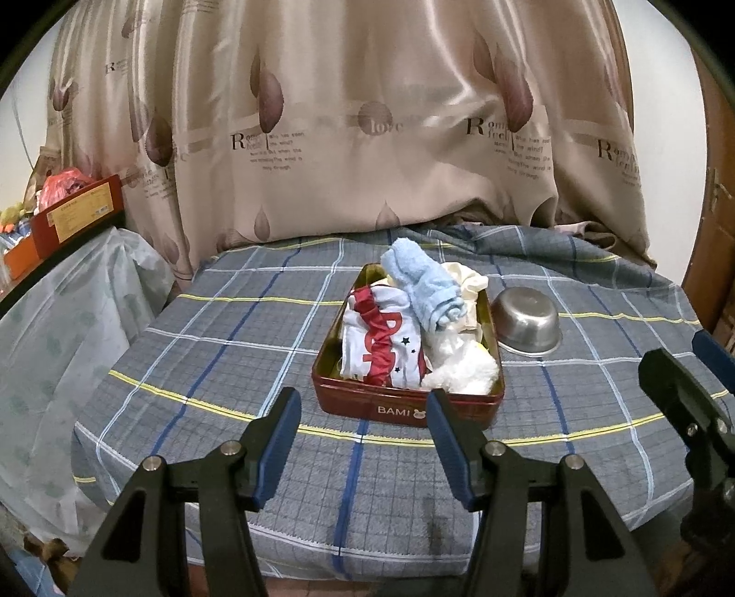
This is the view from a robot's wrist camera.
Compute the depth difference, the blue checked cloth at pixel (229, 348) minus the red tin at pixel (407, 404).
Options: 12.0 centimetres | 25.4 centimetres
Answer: 12.0 centimetres
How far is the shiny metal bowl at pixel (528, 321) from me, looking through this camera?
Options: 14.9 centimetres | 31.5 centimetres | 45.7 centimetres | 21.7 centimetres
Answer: 31.5 centimetres
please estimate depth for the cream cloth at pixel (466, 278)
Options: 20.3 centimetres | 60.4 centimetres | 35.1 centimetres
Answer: 35.1 centimetres
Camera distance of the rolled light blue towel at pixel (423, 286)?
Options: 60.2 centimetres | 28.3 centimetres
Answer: 28.3 centimetres
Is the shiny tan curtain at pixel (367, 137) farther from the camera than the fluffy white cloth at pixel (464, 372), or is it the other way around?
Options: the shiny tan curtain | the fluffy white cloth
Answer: the shiny tan curtain
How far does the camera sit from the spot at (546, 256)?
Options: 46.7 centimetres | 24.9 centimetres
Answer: 46.7 centimetres
